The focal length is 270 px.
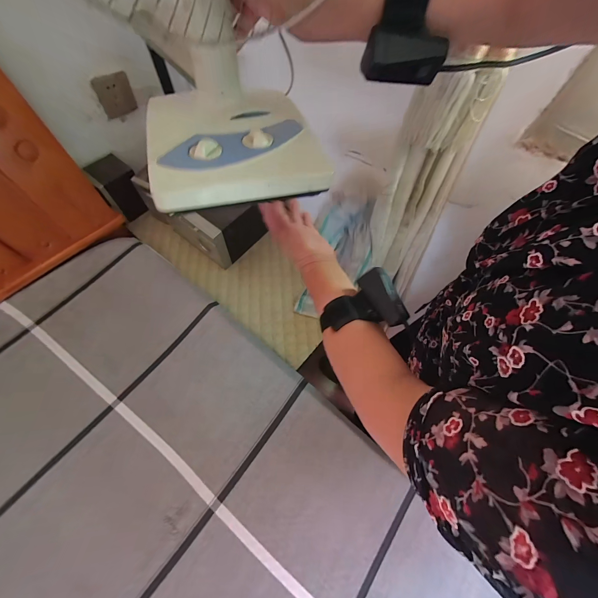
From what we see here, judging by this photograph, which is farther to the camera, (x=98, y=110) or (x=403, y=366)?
(x=98, y=110)

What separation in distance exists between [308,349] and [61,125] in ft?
2.734

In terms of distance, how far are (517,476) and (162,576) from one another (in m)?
0.614

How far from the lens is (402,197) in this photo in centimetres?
49.2

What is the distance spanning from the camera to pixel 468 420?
0.173 metres

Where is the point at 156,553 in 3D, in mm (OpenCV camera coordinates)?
(-252, 450, 479)

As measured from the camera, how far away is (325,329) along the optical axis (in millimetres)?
325

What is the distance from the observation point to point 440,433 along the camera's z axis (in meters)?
0.184

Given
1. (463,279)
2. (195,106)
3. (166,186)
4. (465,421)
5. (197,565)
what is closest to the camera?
(465,421)

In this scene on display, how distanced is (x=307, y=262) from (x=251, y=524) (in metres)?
0.495

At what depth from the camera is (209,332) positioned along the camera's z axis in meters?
0.650

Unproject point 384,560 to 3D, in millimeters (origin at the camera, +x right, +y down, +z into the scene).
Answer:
(154, 470, 487)

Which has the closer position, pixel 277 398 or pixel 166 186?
pixel 166 186

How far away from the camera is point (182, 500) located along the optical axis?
511mm

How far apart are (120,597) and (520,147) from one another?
3.179 ft

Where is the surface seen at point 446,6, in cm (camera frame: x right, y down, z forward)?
(12.3, -24.4, 22.6)

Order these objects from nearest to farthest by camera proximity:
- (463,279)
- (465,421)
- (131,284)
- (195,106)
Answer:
(465,421) < (463,279) < (195,106) < (131,284)

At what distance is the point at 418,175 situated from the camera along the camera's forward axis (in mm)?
459

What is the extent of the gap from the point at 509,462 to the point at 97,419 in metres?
0.698

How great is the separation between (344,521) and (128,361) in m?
0.555

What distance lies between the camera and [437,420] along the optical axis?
0.623 feet

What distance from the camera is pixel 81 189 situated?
637 millimetres

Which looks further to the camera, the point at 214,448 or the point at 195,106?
the point at 214,448
